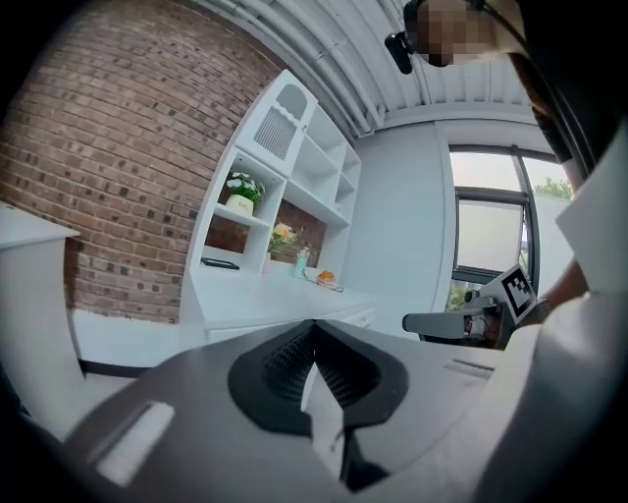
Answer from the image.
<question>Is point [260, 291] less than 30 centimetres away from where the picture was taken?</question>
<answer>No.</answer>
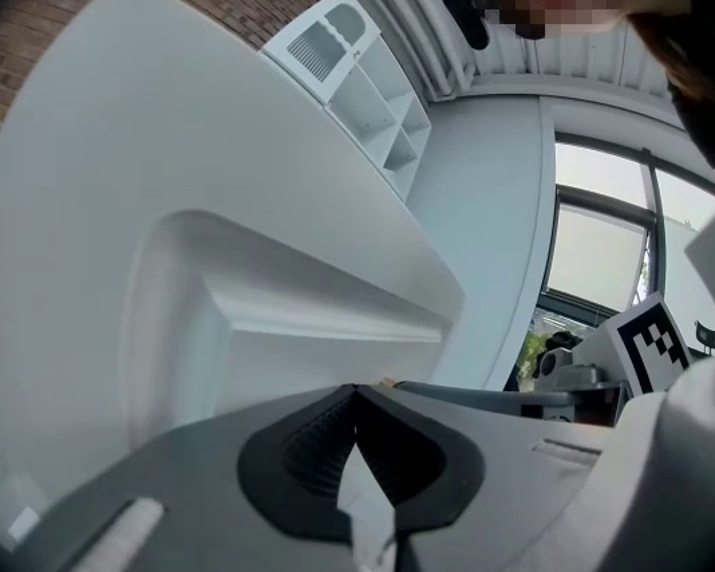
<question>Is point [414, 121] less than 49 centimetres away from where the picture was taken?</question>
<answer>No.</answer>
